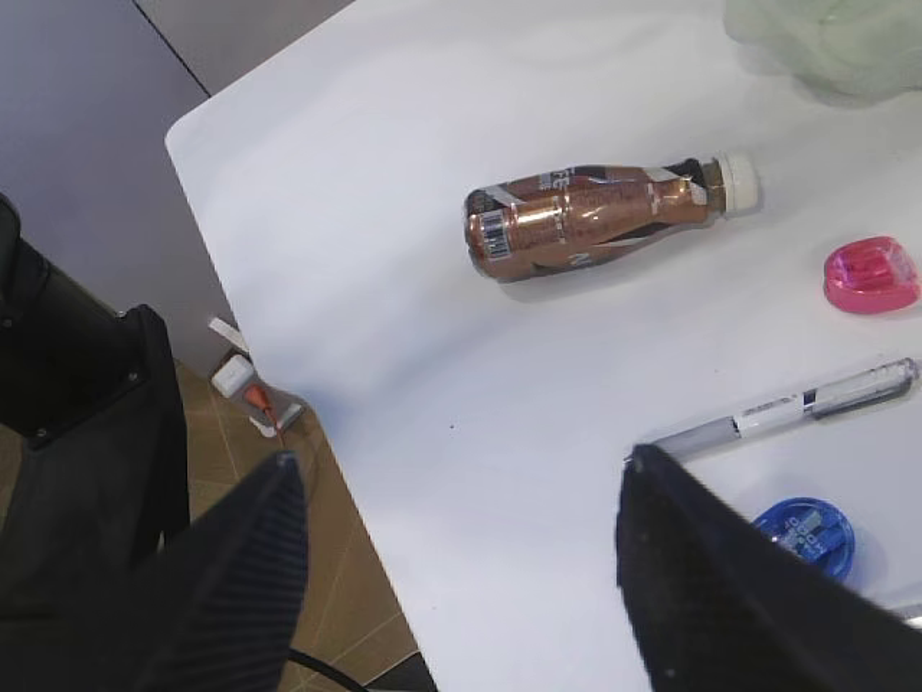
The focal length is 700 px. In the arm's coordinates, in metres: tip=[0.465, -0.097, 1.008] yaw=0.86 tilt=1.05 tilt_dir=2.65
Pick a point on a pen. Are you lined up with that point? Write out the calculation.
Pen: pixel (875, 385)
Going straight down, the gripper lands at: (643, 659)
Gap right in the picture ≈ 0.124 m
Gap up in the picture ≈ 0.106 m
Picture right, in the arm's axes = (cos(yaw), sin(yaw)) = (cos(0.86), sin(0.86)) = (0.652, 0.758)
Picture up, in the arm's axes = (-sin(yaw), cos(yaw)) = (-0.758, 0.652)
Move = gap right * picture right + gap up * picture up = 0.124 * (0.652, 0.758) + 0.106 * (-0.758, 0.652) = (0.001, 0.163) m
New position = tip + move = (0.465, -0.097) + (0.001, 0.163) = (0.466, 0.066) m
Length of the move = sqrt(0.001^2 + 0.163^2) = 0.163 m
Lined up (within 0.02 m)? 0.163 >= 0.02, so no
